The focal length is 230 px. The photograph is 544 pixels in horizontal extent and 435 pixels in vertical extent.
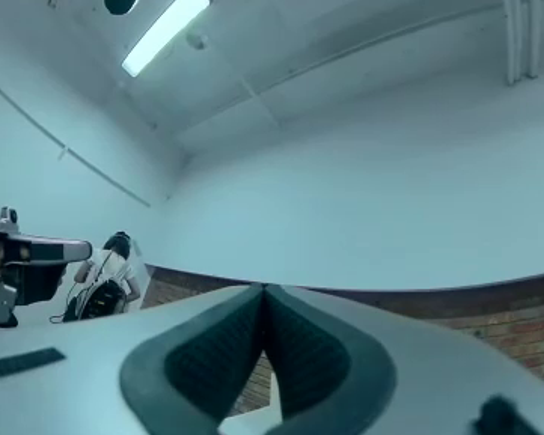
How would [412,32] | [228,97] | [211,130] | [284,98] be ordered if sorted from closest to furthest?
1. [412,32]
2. [284,98]
3. [228,97]
4. [211,130]

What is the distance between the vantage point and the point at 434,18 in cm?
115.4

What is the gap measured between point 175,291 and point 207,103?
2.23m

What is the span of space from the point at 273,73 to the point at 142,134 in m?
2.03

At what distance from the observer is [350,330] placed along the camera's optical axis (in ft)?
0.24

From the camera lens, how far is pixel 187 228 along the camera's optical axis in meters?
2.49

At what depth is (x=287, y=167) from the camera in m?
2.06

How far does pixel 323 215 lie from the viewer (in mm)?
1627

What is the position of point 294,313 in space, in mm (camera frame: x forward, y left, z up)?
(92, -9, -40)

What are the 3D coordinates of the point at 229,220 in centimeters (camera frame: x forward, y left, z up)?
(216.4, 40.2, -3.4)

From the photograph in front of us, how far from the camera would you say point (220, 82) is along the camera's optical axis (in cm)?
220.0

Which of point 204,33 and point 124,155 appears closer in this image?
point 204,33

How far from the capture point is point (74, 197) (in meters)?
2.07

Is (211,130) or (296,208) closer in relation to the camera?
(296,208)

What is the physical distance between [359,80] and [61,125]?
3273mm

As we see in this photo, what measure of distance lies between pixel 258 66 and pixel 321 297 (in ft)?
8.27

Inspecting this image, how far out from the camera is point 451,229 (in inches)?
43.80

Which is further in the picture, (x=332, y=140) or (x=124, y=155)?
(x=124, y=155)

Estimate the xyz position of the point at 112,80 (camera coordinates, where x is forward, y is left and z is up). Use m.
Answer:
(2.331, 2.203, 1.793)

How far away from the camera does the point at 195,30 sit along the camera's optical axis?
55.84 inches

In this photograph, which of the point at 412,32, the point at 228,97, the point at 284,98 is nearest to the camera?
the point at 412,32

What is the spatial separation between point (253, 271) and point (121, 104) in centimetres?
279.9

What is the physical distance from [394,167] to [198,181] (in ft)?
7.57
